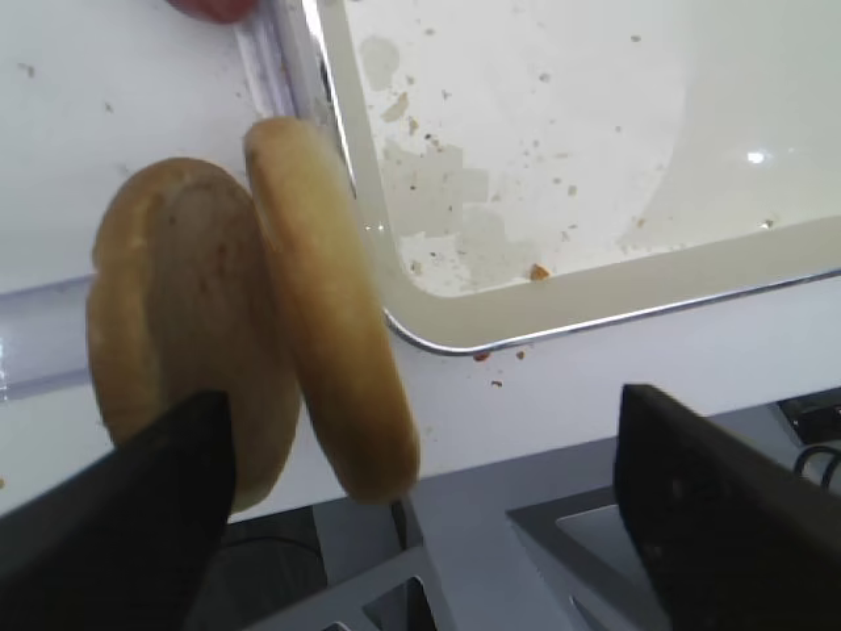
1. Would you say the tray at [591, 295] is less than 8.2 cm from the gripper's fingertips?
no
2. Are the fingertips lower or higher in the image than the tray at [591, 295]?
lower
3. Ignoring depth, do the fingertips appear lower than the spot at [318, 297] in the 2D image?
yes
